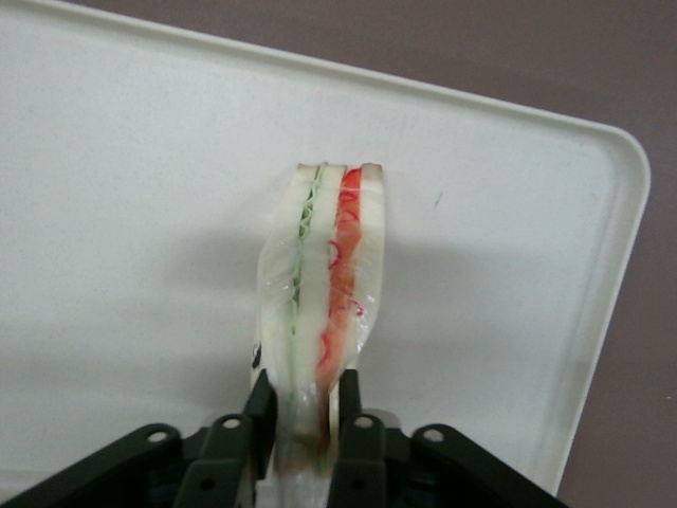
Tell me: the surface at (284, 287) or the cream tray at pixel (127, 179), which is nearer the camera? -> The surface at (284, 287) is closest.
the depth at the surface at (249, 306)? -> Looks like 223 millimeters.
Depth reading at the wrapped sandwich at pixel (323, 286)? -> About 161 millimeters.
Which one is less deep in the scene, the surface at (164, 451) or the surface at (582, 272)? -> The surface at (164, 451) is the nearer one.
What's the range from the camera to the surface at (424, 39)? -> 206 millimeters.
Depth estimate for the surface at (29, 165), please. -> I'd say 198 millimeters.
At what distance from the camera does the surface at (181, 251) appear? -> I'd estimate 214 millimeters.
